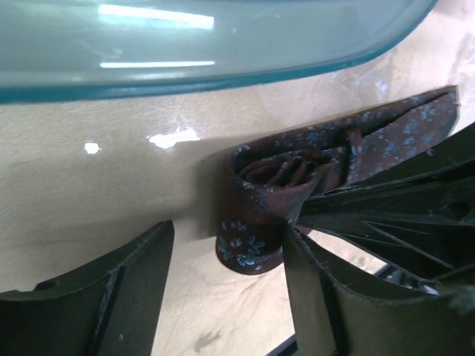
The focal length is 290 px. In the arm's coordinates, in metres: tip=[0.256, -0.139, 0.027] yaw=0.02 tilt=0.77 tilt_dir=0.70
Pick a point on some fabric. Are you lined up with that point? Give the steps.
Fabric: at (276, 170)
Spot straight below the gripper: (226, 228)
Gap right in the image ≈ 0.037 m
Gap up in the image ≈ 0.022 m
Image right, in the arm's axes = (cos(yaw), sin(yaw)) = (cos(0.02), sin(0.02)) = (1.000, 0.020)
Image up, in the arm's axes = (-sin(yaw), cos(yaw)) = (-0.020, 1.000)
Move = gap right * image right + gap up * image up = 0.037 * (1.000, 0.020) + 0.022 * (-0.020, 1.000) = (0.037, 0.023) m
New position = tip + move = (0.256, -0.139) + (0.037, 0.023) = (0.293, -0.116) m
Distance to move = sqrt(0.037^2 + 0.023^2) = 0.044 m
Lined up (within 0.02 m)? 0.044 >= 0.02, so no
